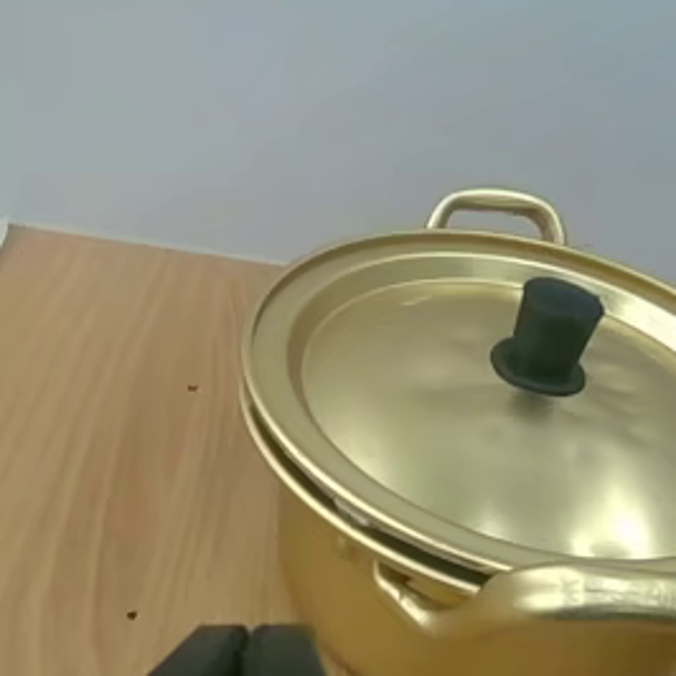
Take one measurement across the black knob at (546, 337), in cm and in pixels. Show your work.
Actual size ≈ 3.2 cm
Edge pixels: (530, 389), (566, 280)
Size in pixels = √((566 − 530)² + (389 − 280)²) = 115 px
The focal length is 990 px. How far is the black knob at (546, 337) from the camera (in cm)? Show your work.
Distance = focal length × actual size / size in pixels = 990 × 3.2 / 115 = 27.5 cm
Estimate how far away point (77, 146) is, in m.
0.46
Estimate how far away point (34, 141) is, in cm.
45.4
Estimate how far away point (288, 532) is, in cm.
28.8
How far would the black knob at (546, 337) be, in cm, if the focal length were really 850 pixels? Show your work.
Distance = focal length × actual size / size in pixels = 850 × 3.2 / 115 = 23.7 cm
